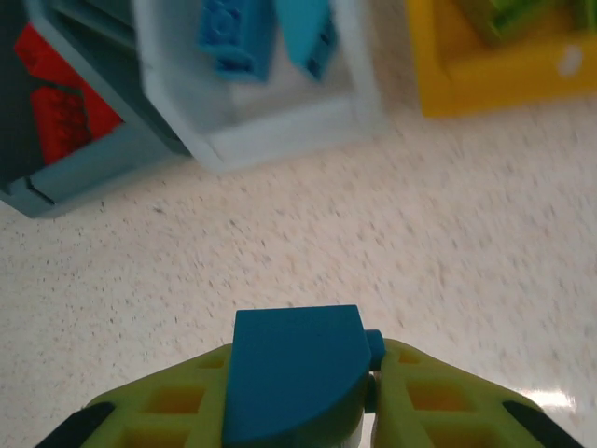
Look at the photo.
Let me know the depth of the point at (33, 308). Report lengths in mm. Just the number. 365
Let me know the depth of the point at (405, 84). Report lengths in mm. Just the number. 226
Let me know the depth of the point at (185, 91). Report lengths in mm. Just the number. 218
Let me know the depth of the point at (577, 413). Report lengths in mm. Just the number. 198
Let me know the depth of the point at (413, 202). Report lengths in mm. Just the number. 226
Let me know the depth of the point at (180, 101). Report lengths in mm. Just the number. 213
